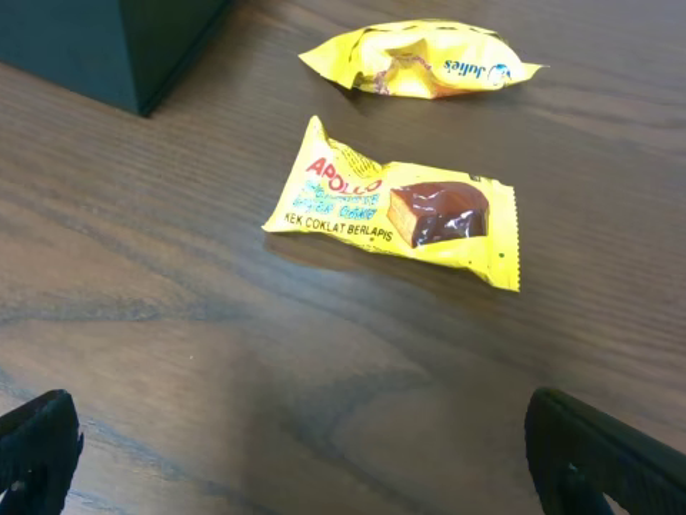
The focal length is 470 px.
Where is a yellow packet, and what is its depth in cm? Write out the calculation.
Position in the image: (433, 215)
Edge pixels: (291, 173), (516, 228)
Apparent span = √((516 - 291)² + (228 - 173)²) = 232 px
Real span ≈ 10.2 cm
Distance from the camera = focal length × real span / apparent span = 470 × 10.2 / 232 = 20.7 cm
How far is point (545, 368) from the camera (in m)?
0.20
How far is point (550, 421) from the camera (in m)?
0.08
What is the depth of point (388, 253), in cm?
21.2
